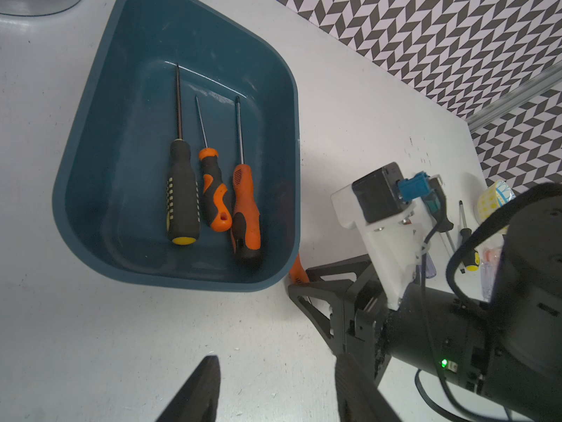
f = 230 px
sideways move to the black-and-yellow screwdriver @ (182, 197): 7.1 centimetres to the left
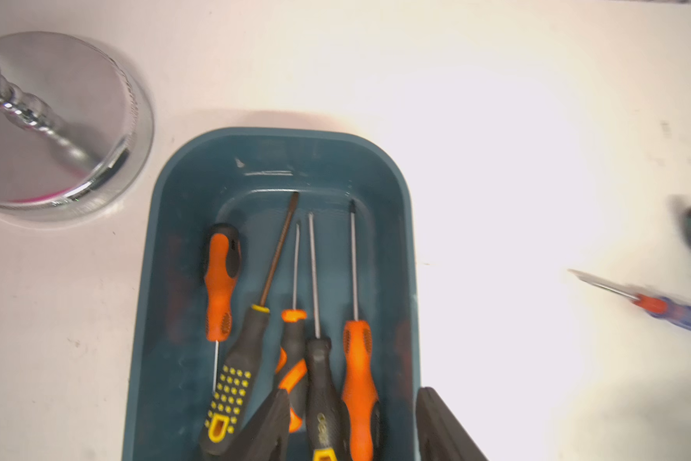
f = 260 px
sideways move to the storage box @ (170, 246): 11.1 centimetres to the left
